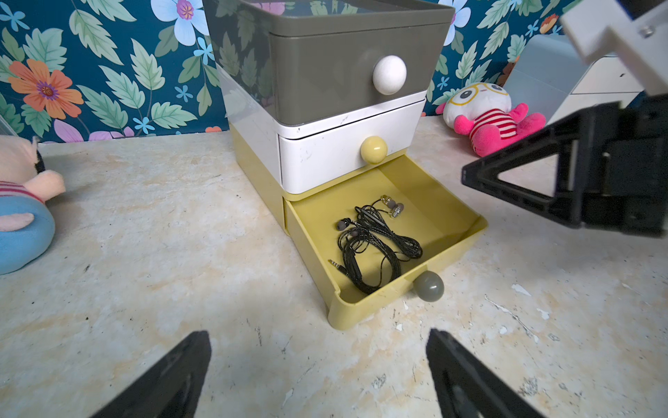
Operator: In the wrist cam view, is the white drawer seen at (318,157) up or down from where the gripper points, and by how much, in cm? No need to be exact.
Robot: I'd say 3 centimetres up.
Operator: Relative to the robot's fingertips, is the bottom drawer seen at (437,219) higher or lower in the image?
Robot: In the image, the bottom drawer seen at (437,219) appears higher than the robot's fingertips.
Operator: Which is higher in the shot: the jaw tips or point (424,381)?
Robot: The jaw tips are higher in the shot.
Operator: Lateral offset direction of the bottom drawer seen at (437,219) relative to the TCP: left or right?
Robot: Going by the photo, right.
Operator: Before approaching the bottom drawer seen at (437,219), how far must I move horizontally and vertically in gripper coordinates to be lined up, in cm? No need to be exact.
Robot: Move the gripper 16 centimetres right and 7 centimetres down.
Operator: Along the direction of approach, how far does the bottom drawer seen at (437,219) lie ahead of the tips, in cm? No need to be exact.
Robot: 22 centimetres in the pointing direction.
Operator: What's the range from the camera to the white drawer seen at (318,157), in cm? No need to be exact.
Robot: 23 centimetres.
